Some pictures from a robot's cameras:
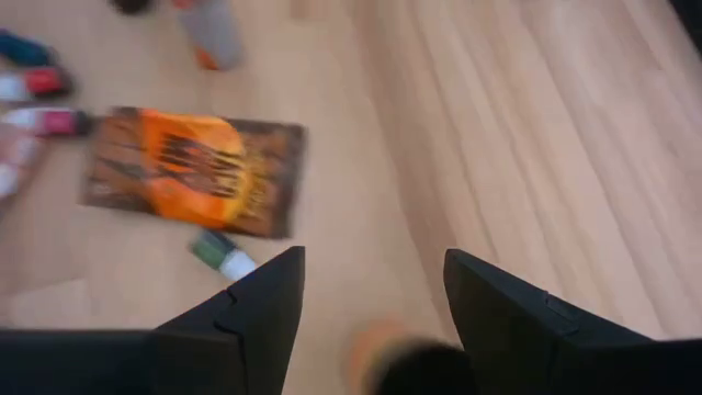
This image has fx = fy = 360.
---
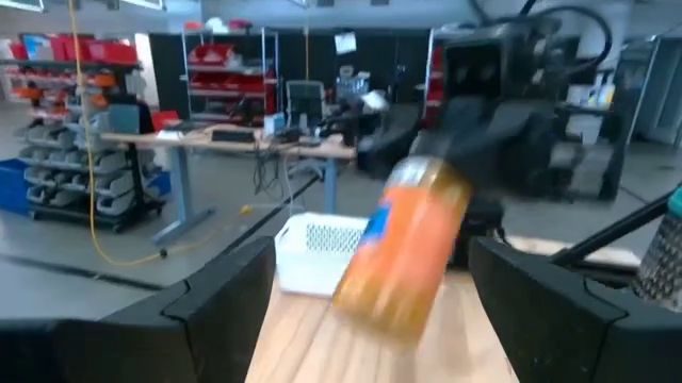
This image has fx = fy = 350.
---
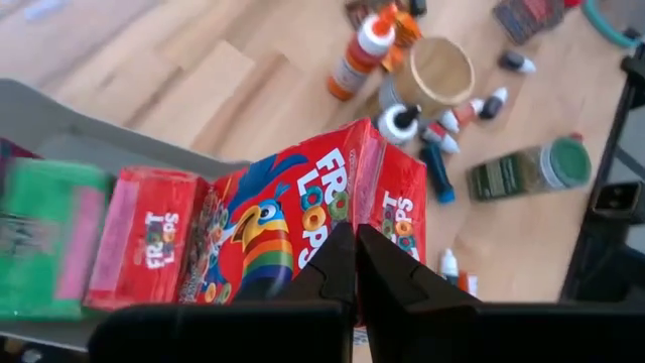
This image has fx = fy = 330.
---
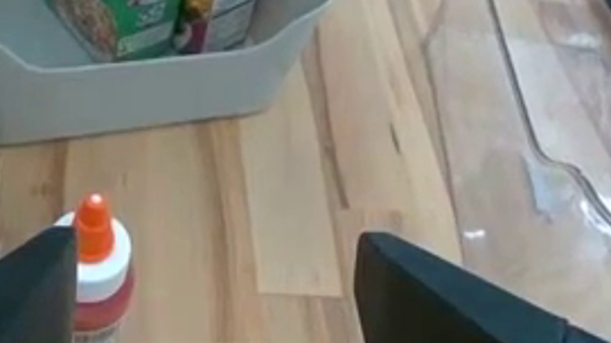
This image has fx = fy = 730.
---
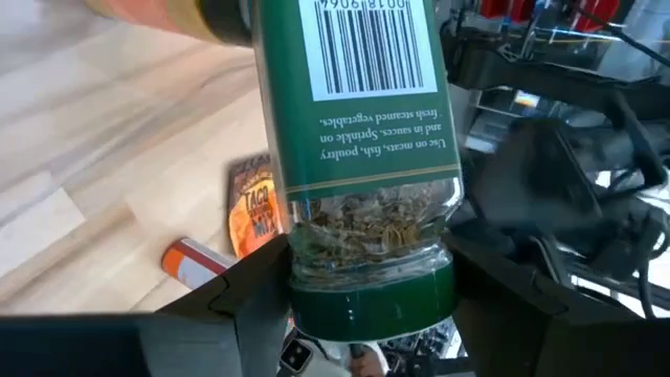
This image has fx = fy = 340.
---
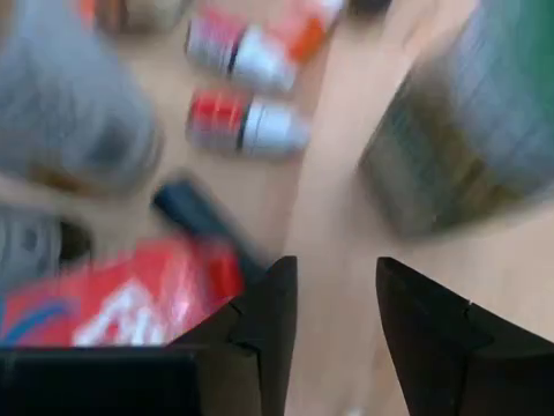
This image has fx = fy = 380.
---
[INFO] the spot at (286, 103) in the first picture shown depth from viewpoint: 25.5 centimetres.
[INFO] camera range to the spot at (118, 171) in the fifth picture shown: 22.5 centimetres.
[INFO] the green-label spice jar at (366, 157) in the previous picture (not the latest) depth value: 7.8 centimetres.
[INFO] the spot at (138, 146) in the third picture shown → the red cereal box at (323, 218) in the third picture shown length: 22.9 centimetres.
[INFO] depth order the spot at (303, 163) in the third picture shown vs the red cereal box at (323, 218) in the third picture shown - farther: The spot at (303, 163) in the third picture shown.
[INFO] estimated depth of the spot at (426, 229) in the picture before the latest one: 8.1 centimetres.
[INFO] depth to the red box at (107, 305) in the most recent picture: 11.3 centimetres.
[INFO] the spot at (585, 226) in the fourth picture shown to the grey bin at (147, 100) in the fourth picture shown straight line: 20.3 centimetres.
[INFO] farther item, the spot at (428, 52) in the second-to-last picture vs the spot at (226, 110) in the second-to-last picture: The spot at (226, 110) in the second-to-last picture.
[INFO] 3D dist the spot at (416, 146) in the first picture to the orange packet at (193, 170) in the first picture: 15.0 centimetres.
